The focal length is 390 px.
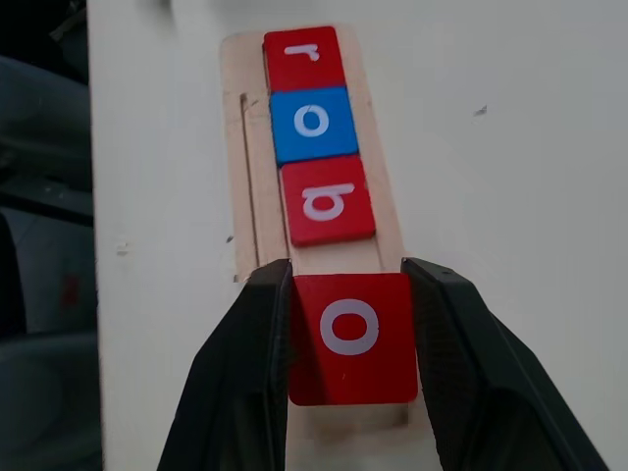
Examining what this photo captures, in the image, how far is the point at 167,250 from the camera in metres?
0.161

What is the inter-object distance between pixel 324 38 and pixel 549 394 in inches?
5.84

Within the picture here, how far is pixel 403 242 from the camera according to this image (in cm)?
15.1

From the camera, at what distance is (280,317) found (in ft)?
0.237

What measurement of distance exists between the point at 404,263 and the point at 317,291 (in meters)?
0.025

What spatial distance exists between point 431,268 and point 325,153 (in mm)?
65

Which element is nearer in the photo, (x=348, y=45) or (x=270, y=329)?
(x=270, y=329)

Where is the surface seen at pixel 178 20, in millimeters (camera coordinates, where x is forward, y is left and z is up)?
(195, 66, 110)

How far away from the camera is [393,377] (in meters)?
0.092

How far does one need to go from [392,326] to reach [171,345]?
0.312 ft

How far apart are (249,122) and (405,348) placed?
0.108 meters

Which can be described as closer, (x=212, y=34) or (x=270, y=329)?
(x=270, y=329)

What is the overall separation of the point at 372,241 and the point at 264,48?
9.2 cm

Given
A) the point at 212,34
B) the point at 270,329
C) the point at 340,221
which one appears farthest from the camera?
the point at 212,34

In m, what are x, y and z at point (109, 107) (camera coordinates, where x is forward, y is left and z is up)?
(0.183, 0.094, 0.061)

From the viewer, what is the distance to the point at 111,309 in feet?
0.512

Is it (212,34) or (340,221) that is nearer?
(340,221)

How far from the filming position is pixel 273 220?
0.146 m

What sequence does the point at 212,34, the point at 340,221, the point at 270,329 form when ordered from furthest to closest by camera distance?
the point at 212,34 > the point at 340,221 > the point at 270,329

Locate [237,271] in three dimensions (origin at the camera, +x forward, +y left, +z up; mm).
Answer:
(144, 26, -13)

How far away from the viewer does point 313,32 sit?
0.160 meters

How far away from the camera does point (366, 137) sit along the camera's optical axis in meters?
0.163

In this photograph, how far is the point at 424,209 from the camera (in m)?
0.157
